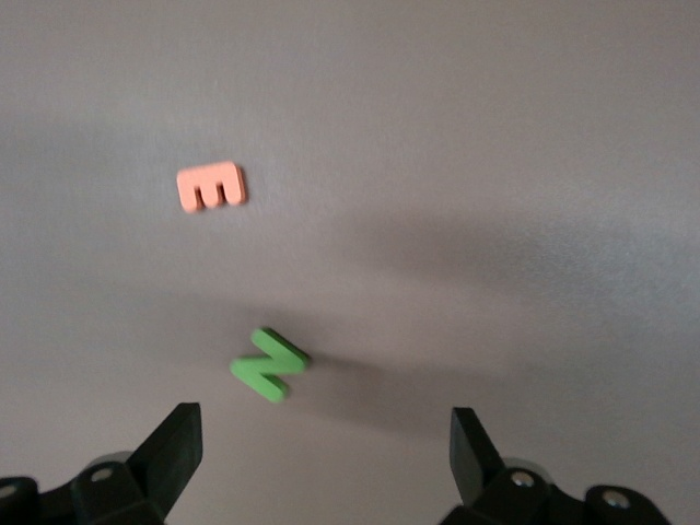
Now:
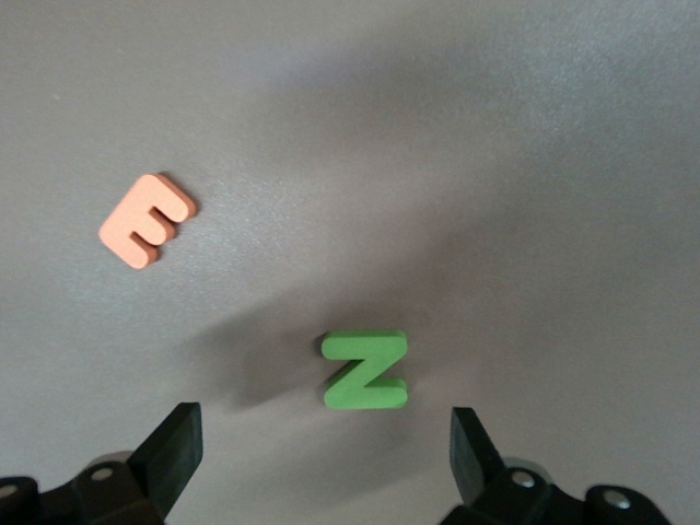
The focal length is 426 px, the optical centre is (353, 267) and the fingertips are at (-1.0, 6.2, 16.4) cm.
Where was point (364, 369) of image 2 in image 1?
[267, 363]
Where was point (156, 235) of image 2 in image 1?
[210, 199]
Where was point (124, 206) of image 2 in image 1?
[205, 170]
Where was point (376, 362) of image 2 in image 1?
[277, 364]
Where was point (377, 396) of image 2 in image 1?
[263, 385]
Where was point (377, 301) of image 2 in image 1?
[310, 326]
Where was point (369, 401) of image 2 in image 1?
[256, 384]
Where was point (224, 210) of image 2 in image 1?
[259, 214]
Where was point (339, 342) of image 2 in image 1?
[264, 337]
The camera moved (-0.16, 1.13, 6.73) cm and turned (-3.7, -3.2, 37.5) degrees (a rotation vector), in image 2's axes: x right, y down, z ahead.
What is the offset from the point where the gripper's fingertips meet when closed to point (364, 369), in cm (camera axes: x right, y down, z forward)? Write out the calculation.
Match in image 1: (267, 363)
Lens distortion: small
Without the rotation = (267, 363) rotated by (3.7, 3.2, -37.5) degrees = (357, 360)
Disparity in y = 360 − 369 = -9 px, too small to triangulate
Depth by eye ≈ 15.9 cm
Right of the camera = (x − centre x) × depth / focal length = (364 − 353) × 15.9 / 426 = 0.4 cm
Down from the camera = (y − centre y) × depth / focal length = (369 − 267) × 15.9 / 426 = 3.8 cm
Offset = (right, down, depth) − fingertips = (0.4, 3.8, 15.9) − (-1.0, 6.2, 16.4) = (1.4, -2.4, -0.5) cm
Between the fingers? no
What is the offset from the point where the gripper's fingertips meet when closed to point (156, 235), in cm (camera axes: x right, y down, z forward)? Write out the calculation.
Match in image 1: (210, 199)
Lens distortion: small
Without the rotation = (210, 199) rotated by (3.7, 3.2, -37.5) degrees = (214, 267)
Disparity in x = 214 − 156 = 58 px
Pixels from centre = 214 − 353 = -139 px
Depth = (focal length × move right − pixels from centre × move ahead) / disparity = (426 × (-0.16) − (-139) × 6.73) / 58 = (-68.16 − (-935.47)) / 58 = 867.31 / 58 = 15.0 cm
Right of the camera = (x − centre x) × depth / focal length = (156 − 353) × 15.0 / 426 = -6.9 cm
Down from the camera = (y − centre y) × depth / focal length = (235 − 267) × 15.0 / 426 = -1.1 cm
Offset = (right, down, depth) − fingertips = (-6.9, -1.1, 15.0) − (-1.0, 6.2, 16.4) = (-5.9, -7.3, -1.4) cm
Between the fingers? no
